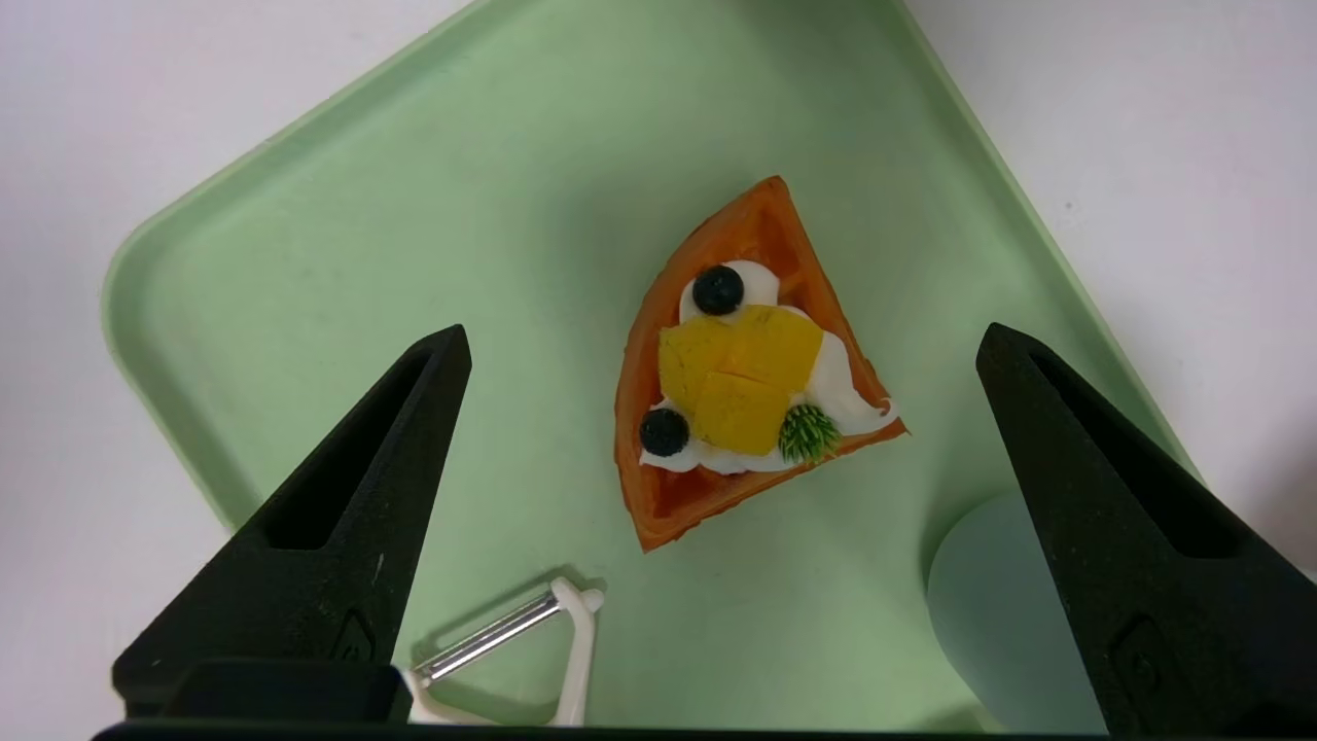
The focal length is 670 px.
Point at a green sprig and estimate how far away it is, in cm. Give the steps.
Position in the image: (807, 438)
Opposite edges: (779, 434), (840, 434)
Span in the image = 840 - 779 = 61 px
Physical span: about 1.5 cm
Depth = focal length * physical span / span in the image = 670 * 1.5 / 61 = 16.5 cm
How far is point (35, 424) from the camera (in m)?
0.223
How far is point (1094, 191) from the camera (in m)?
0.217
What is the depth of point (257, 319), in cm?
21.9
